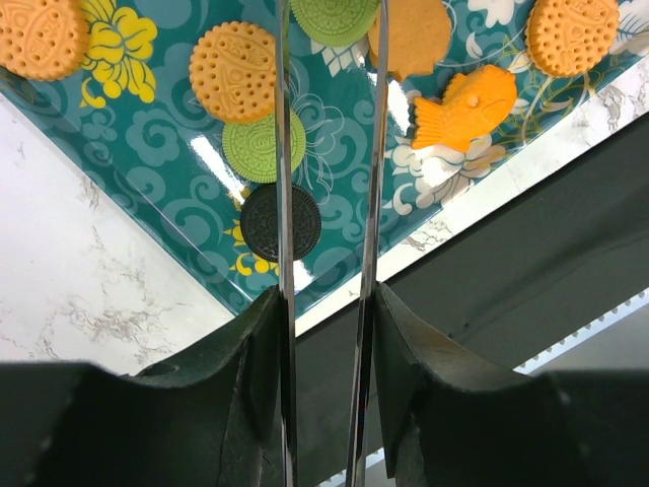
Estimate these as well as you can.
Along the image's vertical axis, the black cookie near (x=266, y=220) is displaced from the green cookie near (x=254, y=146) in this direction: down.
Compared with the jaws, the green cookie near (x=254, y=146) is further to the left in the image.
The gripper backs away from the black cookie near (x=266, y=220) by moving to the right.
